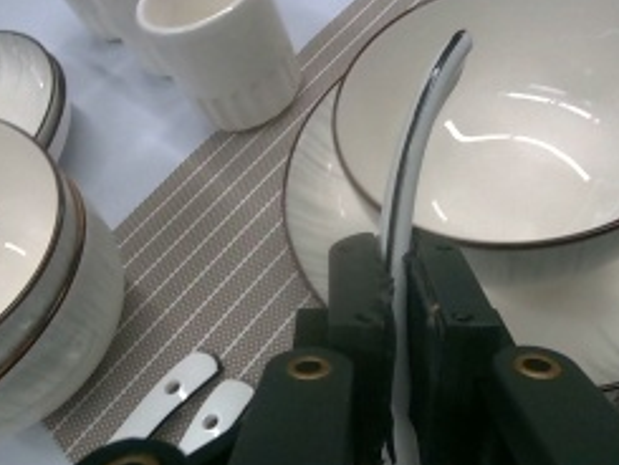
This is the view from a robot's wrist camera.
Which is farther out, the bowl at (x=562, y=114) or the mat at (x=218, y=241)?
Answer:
The mat.
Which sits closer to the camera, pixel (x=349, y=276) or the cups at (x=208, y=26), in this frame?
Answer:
Pixel (x=349, y=276).
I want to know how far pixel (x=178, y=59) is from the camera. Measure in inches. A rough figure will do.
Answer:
10 inches.
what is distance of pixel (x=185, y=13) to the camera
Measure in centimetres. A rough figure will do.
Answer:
29 centimetres.
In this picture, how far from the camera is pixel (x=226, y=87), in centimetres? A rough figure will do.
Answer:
27 centimetres.
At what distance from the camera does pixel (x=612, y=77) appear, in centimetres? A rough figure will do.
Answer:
19 centimetres.
